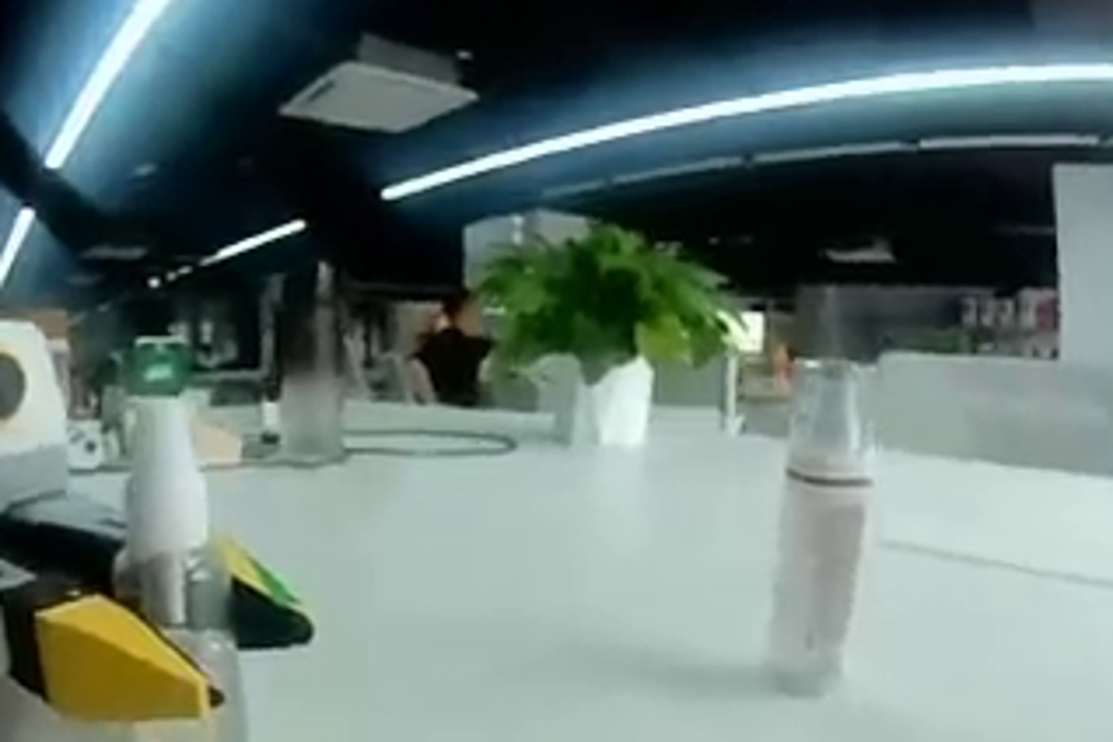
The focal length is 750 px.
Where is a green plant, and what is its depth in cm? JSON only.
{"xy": [600, 299], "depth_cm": 94.6}
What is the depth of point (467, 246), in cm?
571.0
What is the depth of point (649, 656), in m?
0.301
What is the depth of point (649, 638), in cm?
32.1
